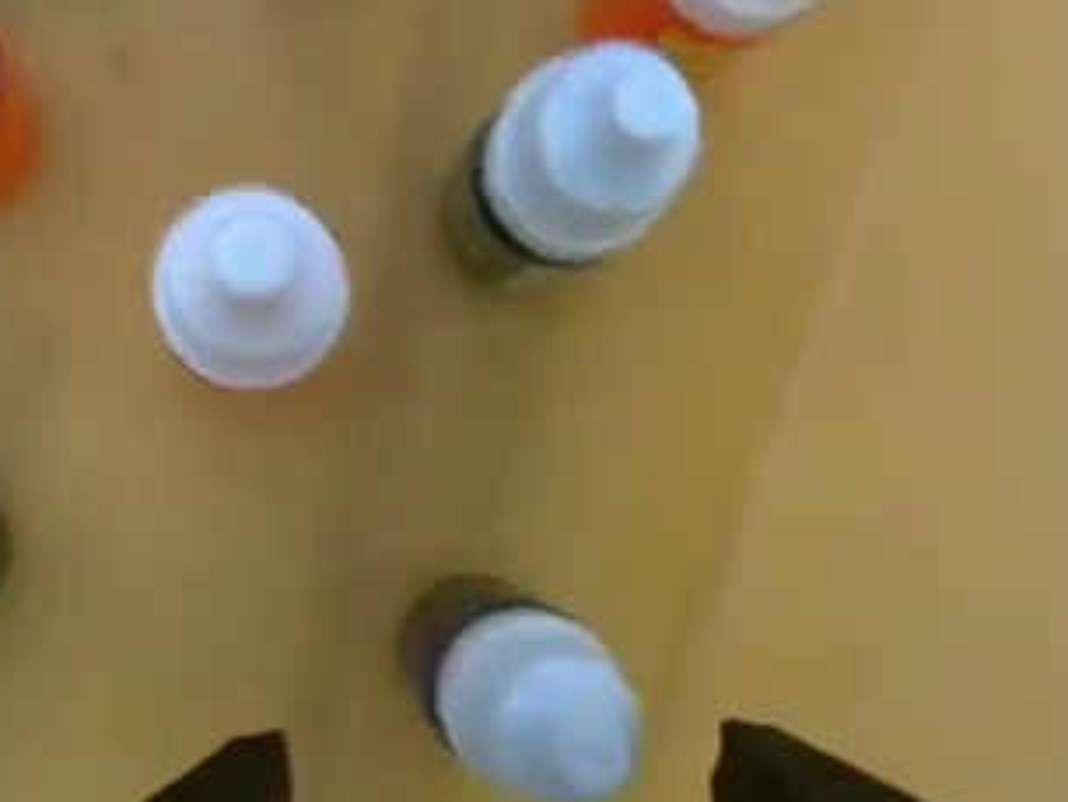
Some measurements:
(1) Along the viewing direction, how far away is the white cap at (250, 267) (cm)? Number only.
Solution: 9
